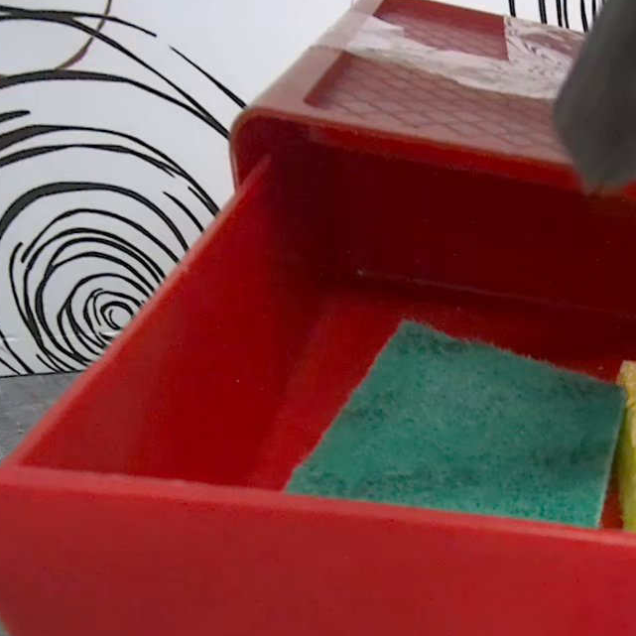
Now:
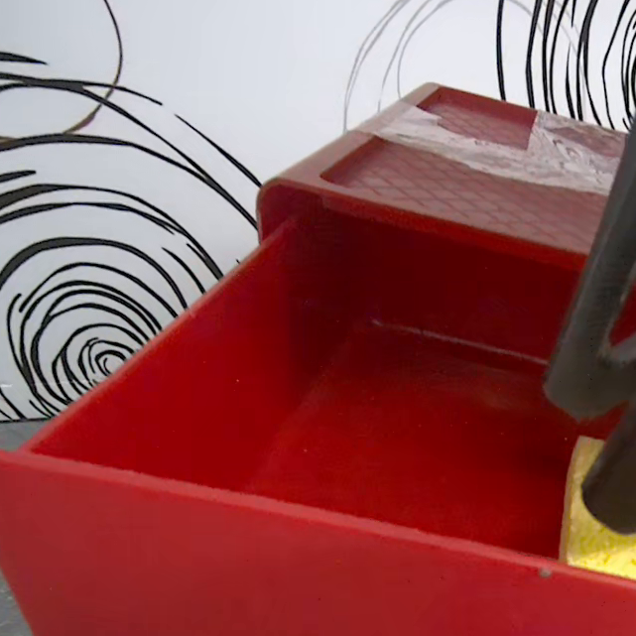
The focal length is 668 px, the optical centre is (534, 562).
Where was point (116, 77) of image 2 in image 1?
[107, 7]
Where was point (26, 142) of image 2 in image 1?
[18, 79]
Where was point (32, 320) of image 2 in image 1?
[35, 271]
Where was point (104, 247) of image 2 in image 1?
[104, 192]
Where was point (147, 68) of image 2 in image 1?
out of view
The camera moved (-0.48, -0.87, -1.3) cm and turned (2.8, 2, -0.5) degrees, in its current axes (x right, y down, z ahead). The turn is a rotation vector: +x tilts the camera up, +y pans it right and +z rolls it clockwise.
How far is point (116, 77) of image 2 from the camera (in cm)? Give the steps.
Match in image 1: (107, 7)
Lens distortion: small, but non-square pixels can throw off triangulation
Depth by eye ≈ 40.6 cm
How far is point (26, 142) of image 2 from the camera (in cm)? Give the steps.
Match in image 1: (18, 79)
Lens distortion: small, but non-square pixels can throw off triangulation
Depth by eye ≈ 40.2 cm
